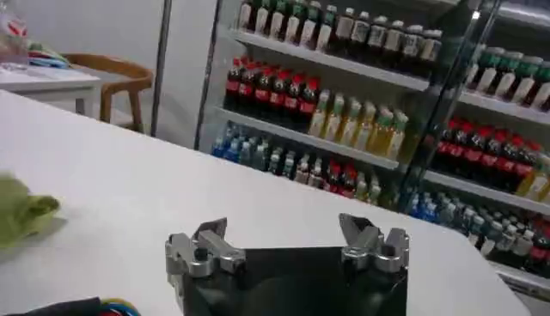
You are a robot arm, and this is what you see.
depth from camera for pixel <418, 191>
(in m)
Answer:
roughly 1.457 metres
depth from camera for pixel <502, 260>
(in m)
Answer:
roughly 1.350 metres
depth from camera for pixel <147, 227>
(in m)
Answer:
roughly 0.369 metres
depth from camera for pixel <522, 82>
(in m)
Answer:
roughly 1.133 metres
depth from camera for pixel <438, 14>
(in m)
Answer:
roughly 1.271 metres
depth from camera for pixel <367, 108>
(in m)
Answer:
roughly 1.262 metres
